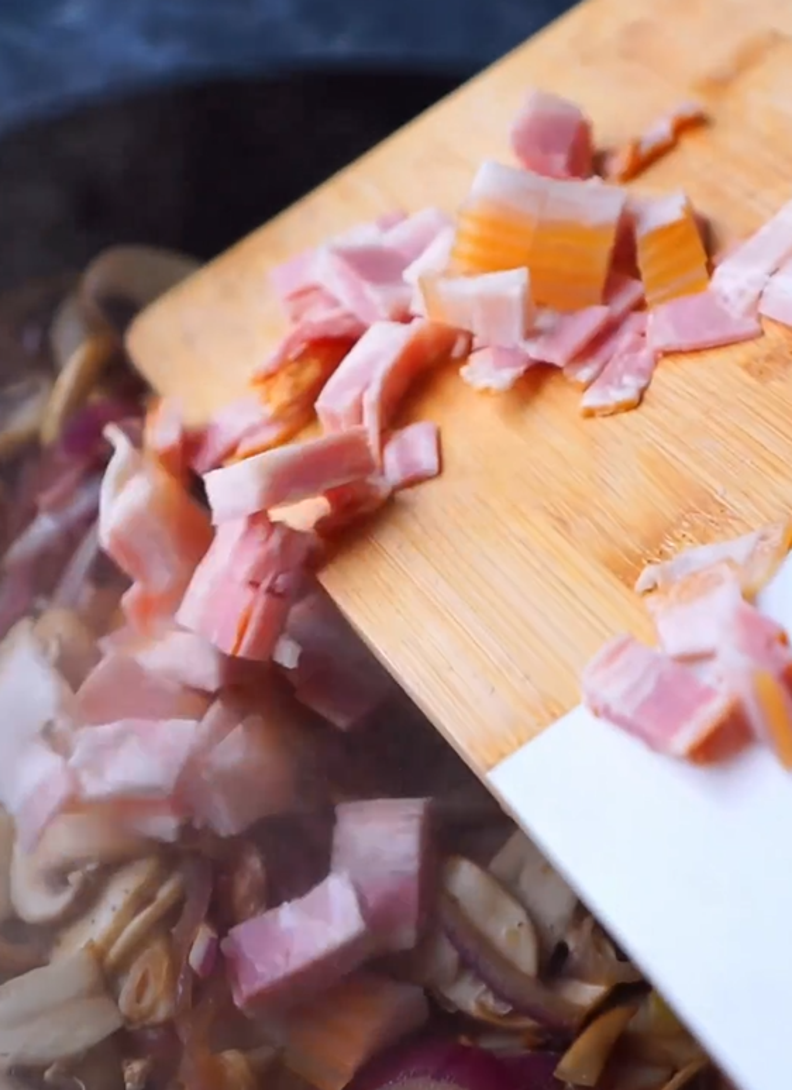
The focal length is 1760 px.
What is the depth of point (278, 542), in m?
0.27
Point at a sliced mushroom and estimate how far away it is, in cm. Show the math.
Pixel: (123, 913)
Opposite edges: (54, 956), (178, 873)
Apparent size = √((178 − 54)² + (956 − 873)²) = 149 px
Real size ≈ 2.4 cm
Distance from the camera = focal length × real size / apparent size = 1760 × 2.4 / 149 = 28.3 cm
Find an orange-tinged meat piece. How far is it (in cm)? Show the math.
Pixel: (540, 233)
Opposite edges: (461, 209), (612, 253)
Apparent size = √((612 − 461)² + (253 − 209)²) = 157 px
Real size ≈ 2.5 cm
Distance from the camera = focal length × real size / apparent size = 1760 × 2.5 / 157 = 28.0 cm
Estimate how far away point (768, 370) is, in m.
0.27
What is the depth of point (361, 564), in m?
0.27
